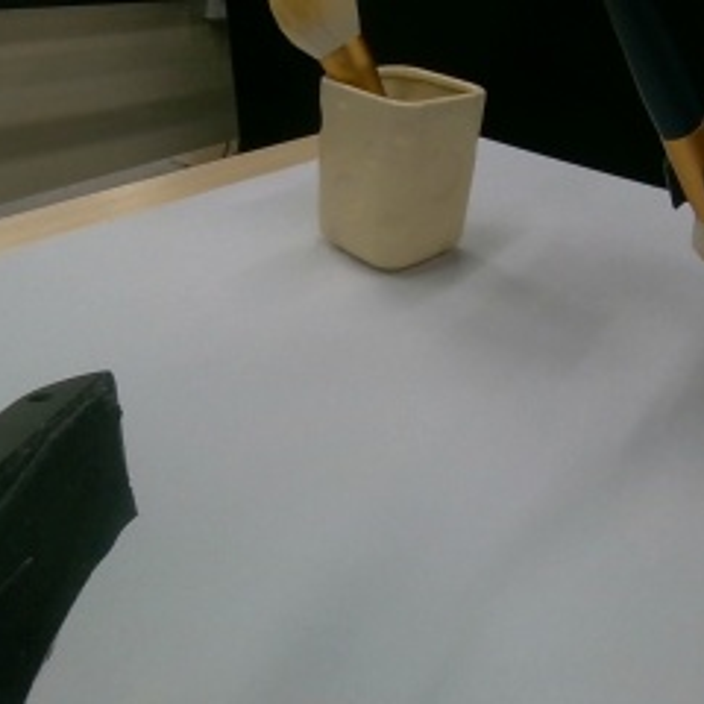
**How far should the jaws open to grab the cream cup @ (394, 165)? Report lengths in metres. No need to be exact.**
approx. 0.10 metres

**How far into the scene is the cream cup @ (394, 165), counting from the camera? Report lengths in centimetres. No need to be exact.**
approx. 37 centimetres

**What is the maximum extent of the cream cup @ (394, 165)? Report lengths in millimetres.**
approx. 138 millimetres

